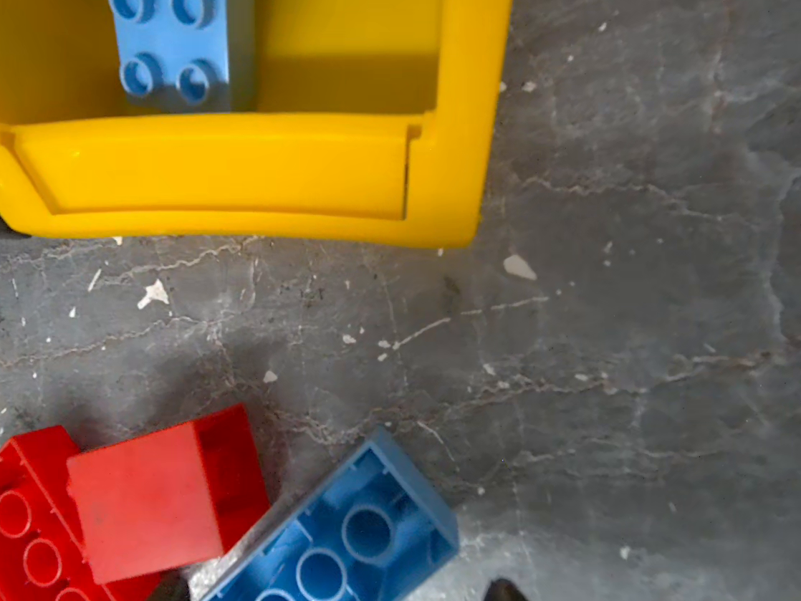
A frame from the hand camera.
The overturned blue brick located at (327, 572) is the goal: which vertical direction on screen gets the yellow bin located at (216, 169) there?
down
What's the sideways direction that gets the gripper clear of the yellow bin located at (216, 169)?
right
